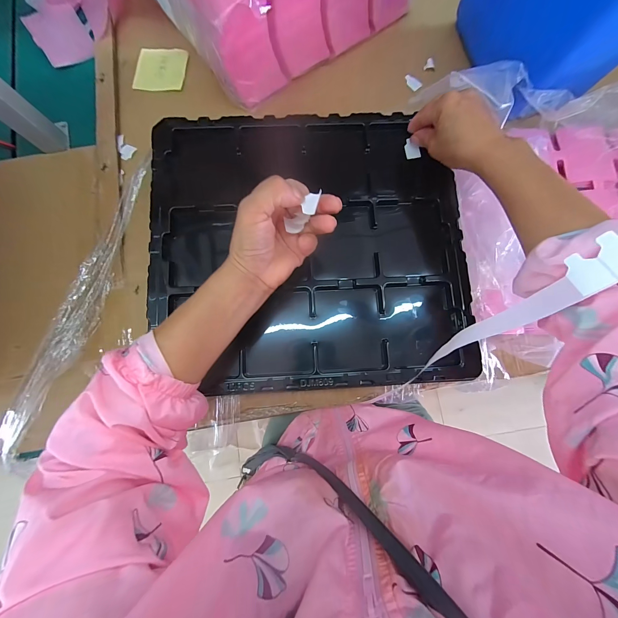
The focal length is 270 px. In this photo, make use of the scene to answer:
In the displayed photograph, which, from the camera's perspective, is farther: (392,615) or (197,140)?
(197,140)

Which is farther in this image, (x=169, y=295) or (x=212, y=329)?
(x=169, y=295)

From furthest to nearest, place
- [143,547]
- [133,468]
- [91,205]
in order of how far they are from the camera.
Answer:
[91,205] > [133,468] > [143,547]

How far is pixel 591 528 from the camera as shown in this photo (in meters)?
0.145

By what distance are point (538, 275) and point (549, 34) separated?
36.1 cm

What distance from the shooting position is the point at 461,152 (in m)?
0.274

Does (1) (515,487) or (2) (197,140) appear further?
(2) (197,140)

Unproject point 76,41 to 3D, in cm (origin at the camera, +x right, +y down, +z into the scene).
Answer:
(-37.1, -42.7, 43.6)

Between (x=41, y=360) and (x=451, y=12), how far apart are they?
2.541 feet

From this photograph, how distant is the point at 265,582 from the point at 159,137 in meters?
0.449

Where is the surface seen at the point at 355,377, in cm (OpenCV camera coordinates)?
(5.0, 7.5, 29.6)

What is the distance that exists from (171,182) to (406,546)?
0.428 meters

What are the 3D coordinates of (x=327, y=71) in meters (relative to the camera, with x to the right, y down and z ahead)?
(0.029, -0.364, 0.419)

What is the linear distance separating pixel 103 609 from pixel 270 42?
55.7 centimetres

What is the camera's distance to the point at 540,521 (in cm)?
16.1

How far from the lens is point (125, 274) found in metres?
0.361

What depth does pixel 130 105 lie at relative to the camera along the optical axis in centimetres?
40.4

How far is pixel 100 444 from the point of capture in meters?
0.204

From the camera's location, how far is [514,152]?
25.4cm

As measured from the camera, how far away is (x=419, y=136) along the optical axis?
334 mm

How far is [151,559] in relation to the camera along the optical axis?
172 millimetres

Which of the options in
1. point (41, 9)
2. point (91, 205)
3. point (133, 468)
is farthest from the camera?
point (41, 9)

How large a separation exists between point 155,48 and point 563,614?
29.19 inches
